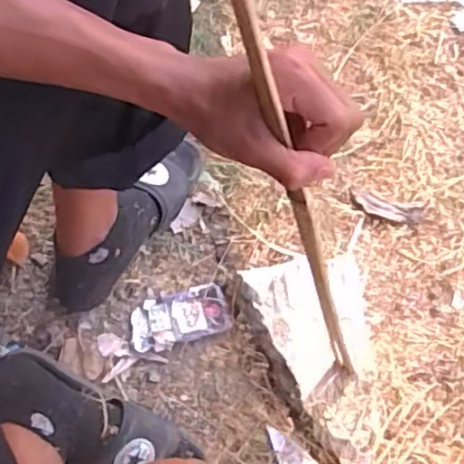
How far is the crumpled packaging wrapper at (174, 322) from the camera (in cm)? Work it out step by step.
Edge pixels: (131, 331), (228, 306)
Actual span ≈ 11.5 cm
Span in the image = √((228 - 131)² + (331 - 306)²) = 100 px
Focal length ≈ 640 px
Depth = focal length × actual span / span in the image = 640 × 11.5 / 100 = 73.6 cm
